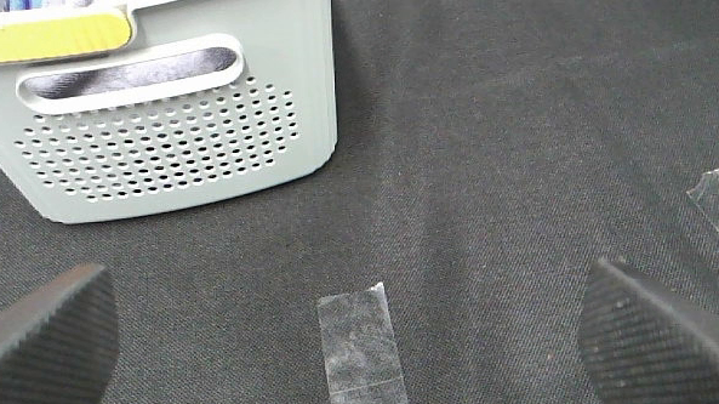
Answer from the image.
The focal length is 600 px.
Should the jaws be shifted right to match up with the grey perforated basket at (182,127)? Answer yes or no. no
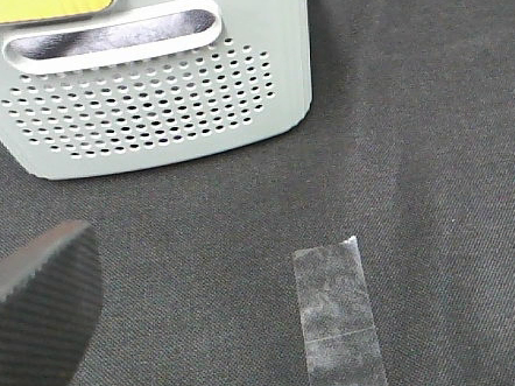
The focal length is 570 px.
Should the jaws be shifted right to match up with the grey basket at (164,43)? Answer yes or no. no
